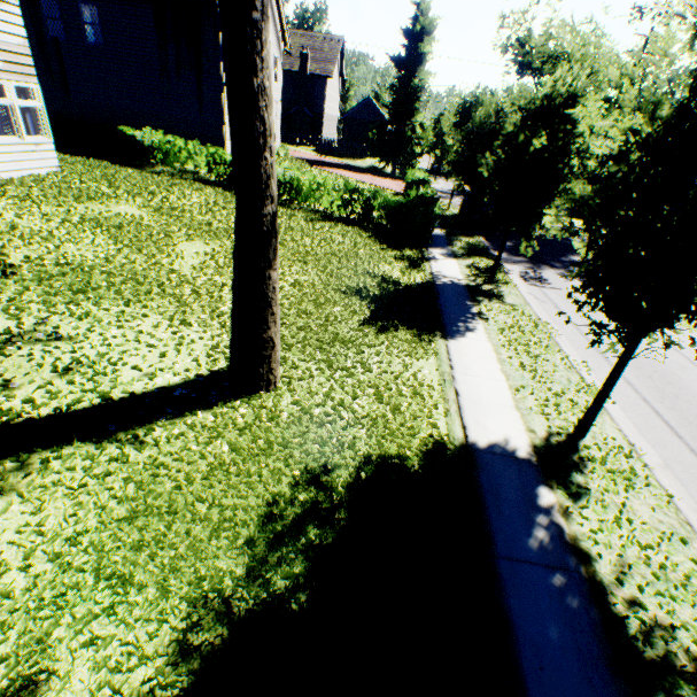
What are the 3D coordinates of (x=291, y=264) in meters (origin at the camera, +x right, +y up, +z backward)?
(-1.71, 2.51, -11.02)

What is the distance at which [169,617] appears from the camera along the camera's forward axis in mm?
3308

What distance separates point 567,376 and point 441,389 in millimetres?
3348

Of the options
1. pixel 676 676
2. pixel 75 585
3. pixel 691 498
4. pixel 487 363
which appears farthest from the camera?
pixel 487 363

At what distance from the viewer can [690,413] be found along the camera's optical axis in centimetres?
797

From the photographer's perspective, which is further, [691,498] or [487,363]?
[487,363]

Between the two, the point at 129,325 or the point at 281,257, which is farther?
the point at 281,257

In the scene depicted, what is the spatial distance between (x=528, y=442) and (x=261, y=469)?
4.52 m

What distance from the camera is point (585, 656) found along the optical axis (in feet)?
12.2

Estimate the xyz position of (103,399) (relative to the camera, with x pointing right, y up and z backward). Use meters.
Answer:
(-3.36, -0.70, -5.05)

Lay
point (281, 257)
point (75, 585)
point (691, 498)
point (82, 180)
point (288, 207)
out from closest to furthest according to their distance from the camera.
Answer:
point (75, 585) → point (691, 498) → point (281, 257) → point (82, 180) → point (288, 207)

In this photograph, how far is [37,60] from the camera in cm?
1915

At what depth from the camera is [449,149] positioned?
701 inches

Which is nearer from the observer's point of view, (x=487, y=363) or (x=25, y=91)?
(x=487, y=363)

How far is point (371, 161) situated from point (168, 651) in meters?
45.9

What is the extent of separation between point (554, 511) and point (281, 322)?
605cm

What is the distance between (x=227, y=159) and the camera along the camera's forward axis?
16426 millimetres

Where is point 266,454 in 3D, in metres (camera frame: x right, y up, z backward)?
(-1.12, -1.45, -5.05)

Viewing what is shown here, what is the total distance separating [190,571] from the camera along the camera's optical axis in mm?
3610

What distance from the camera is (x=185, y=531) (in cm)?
392

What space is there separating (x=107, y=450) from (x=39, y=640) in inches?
76.7

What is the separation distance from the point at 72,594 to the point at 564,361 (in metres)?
9.87

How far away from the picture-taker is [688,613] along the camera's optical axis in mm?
4200
